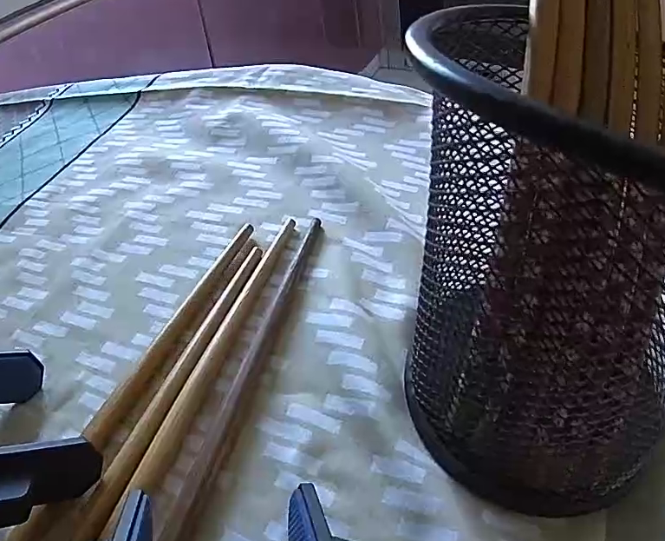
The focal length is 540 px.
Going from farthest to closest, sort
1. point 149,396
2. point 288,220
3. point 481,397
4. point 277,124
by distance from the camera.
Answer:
point 277,124
point 288,220
point 149,396
point 481,397

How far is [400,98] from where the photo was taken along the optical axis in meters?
0.28

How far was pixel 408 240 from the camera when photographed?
19.2 cm

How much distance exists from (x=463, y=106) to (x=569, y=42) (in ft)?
0.20

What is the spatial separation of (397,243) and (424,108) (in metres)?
0.12

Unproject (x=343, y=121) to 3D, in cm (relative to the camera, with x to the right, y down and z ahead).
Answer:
(0.8, -7.8, 27.0)

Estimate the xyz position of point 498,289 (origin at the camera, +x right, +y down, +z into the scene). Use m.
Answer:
(0.030, 0.002, 0.093)

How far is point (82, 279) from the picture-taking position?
0.19 m

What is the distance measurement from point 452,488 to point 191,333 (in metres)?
0.09

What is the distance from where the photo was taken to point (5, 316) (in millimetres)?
175

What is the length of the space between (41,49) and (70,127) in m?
0.49

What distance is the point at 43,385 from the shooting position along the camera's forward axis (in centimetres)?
14.9

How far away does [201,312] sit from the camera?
16.8 centimetres

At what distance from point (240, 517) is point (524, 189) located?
0.10 metres

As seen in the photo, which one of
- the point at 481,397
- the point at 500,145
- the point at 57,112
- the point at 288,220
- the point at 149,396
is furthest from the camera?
the point at 57,112

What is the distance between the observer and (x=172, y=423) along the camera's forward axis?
132 millimetres

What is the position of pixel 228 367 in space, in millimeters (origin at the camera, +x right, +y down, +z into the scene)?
(-30, 28, 150)

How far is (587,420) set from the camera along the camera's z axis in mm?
95

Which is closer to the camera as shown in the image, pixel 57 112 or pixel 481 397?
pixel 481 397

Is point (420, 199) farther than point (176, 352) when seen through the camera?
Yes

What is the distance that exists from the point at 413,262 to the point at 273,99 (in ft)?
0.50

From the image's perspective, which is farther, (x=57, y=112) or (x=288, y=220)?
(x=57, y=112)

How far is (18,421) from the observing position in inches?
5.43
